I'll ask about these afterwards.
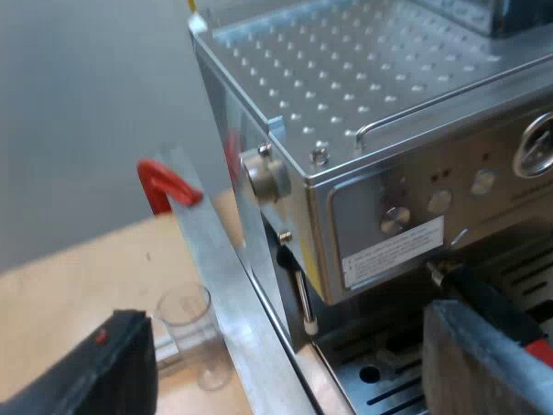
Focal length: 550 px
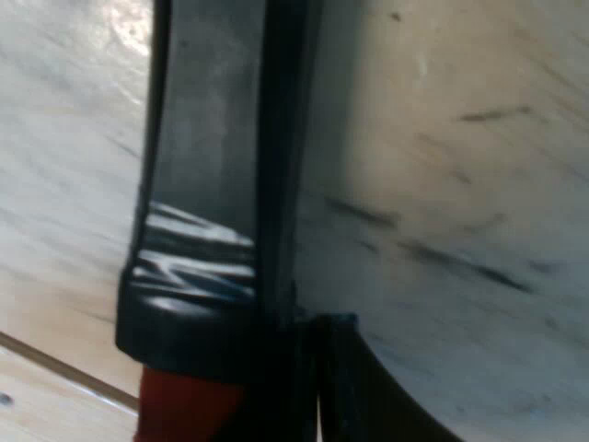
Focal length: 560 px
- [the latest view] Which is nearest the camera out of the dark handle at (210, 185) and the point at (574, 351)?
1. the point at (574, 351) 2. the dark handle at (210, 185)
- 2.
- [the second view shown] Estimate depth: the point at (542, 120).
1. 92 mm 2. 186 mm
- 1.
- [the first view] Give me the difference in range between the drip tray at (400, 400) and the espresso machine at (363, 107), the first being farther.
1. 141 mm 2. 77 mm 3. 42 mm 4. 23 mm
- 1.
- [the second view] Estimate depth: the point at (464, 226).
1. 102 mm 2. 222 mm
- 1.
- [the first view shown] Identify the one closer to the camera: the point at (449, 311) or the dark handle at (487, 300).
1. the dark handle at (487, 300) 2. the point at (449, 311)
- 2.
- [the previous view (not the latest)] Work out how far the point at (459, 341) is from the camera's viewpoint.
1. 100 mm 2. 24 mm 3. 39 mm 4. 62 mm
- 1.
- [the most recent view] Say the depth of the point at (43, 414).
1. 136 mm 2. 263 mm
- 1.
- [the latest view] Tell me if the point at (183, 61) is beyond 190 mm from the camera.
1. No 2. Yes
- 1.
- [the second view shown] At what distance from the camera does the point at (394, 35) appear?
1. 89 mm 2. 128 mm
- 1.
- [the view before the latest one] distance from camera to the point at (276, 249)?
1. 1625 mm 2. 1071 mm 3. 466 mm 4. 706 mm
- 3.
